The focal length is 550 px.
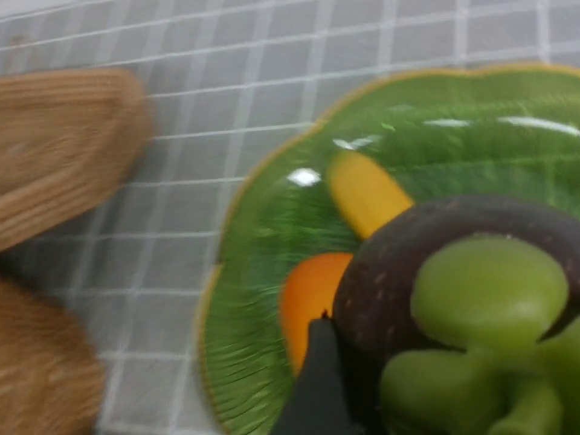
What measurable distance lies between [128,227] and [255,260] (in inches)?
4.72

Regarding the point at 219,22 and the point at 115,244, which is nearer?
the point at 115,244

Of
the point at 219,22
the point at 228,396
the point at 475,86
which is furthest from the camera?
the point at 219,22

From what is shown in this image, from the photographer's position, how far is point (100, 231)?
0.408 metres

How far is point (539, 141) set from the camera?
1.019 ft

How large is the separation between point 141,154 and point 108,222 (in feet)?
0.203

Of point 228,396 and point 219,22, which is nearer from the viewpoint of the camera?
point 228,396

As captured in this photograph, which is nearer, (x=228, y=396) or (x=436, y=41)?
(x=228, y=396)

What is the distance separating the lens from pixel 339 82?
0.406 metres

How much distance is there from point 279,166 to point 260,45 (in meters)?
0.154

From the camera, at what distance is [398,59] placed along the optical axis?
399 mm

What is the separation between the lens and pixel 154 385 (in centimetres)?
33.2

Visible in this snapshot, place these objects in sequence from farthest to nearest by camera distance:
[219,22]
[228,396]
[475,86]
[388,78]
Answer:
[219,22]
[388,78]
[475,86]
[228,396]

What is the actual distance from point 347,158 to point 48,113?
0.781 ft

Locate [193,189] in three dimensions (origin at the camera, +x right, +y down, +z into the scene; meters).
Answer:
(-0.071, -0.021, 0.400)

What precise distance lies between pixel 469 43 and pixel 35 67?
0.401 meters

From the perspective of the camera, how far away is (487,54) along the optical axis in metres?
0.377

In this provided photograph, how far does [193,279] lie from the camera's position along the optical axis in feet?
1.187

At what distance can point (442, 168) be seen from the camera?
1.086 feet

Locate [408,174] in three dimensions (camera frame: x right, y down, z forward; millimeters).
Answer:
(72, -26, 336)

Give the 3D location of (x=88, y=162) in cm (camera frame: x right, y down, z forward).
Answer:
(-12.4, -3.4, 33.3)

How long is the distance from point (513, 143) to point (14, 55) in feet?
1.607

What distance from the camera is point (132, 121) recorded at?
36.6 centimetres
